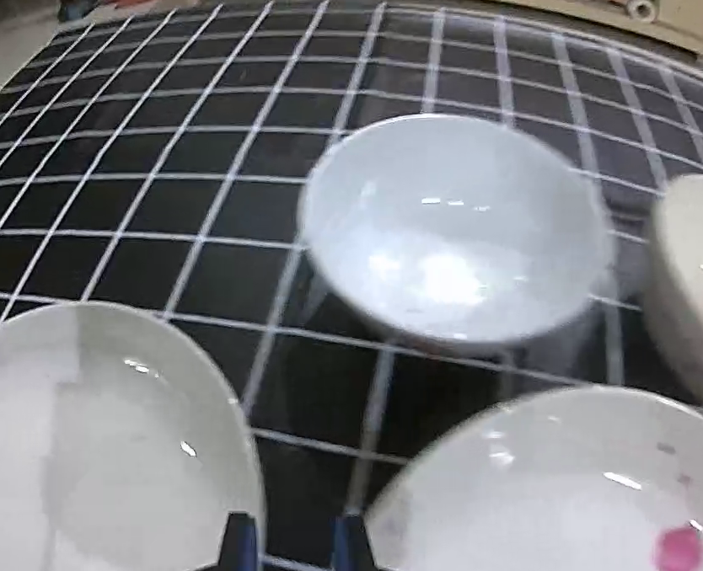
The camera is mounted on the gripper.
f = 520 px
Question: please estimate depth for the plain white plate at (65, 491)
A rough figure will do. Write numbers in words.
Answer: sixteen centimetres

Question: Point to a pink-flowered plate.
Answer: (579, 550)

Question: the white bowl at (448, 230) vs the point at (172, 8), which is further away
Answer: the point at (172, 8)

